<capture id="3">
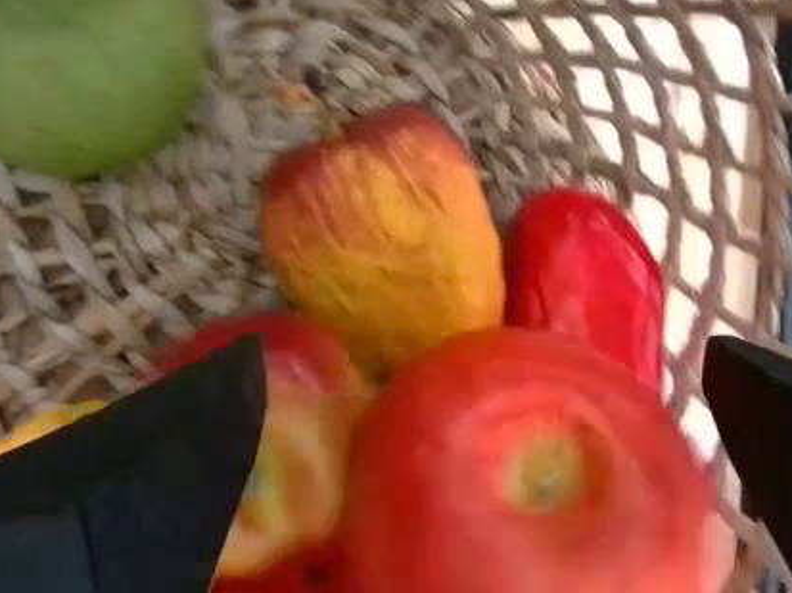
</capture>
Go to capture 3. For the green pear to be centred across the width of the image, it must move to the right.
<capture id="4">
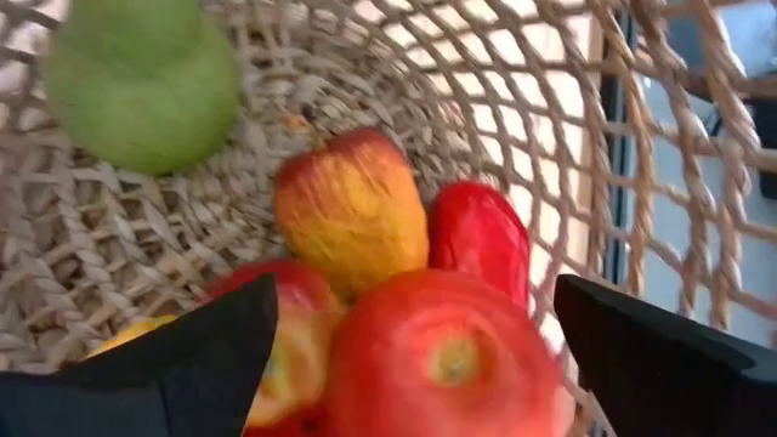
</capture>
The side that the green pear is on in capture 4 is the left.
